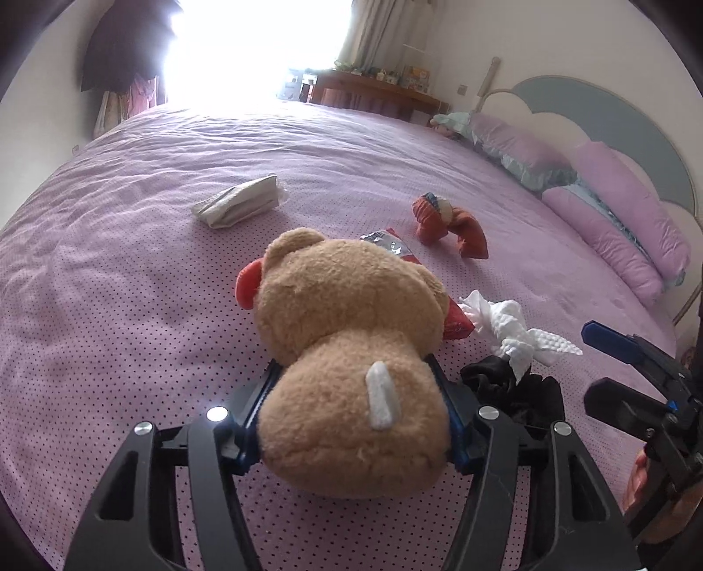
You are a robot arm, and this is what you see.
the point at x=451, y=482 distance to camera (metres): 0.108
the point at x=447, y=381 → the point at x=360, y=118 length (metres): 1.109
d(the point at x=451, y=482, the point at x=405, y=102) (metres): 2.218
